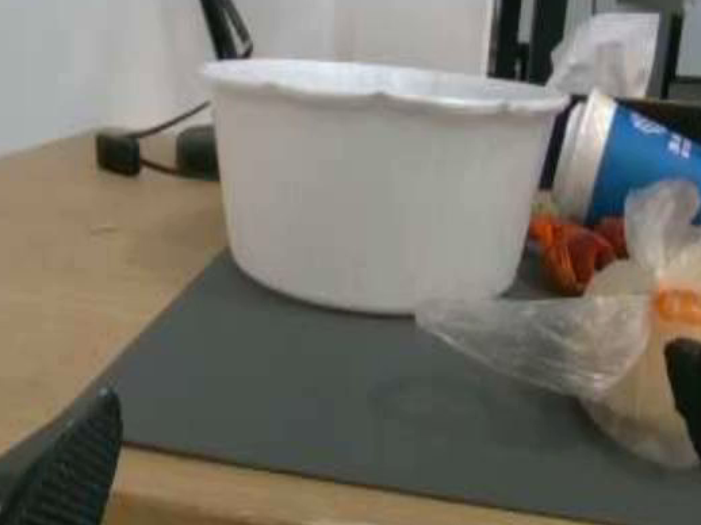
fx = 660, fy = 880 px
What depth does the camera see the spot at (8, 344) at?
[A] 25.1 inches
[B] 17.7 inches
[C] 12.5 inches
[C]
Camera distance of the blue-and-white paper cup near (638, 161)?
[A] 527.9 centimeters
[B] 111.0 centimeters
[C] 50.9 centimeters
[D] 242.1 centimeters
[C]
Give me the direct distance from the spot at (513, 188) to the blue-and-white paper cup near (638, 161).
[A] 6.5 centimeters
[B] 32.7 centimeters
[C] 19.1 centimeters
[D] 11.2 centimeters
[C]
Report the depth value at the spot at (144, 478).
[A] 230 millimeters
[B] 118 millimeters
[A]
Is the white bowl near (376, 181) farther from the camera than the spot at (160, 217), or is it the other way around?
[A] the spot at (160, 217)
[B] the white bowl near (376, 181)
[A]
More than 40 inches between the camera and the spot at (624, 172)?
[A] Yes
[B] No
[B]
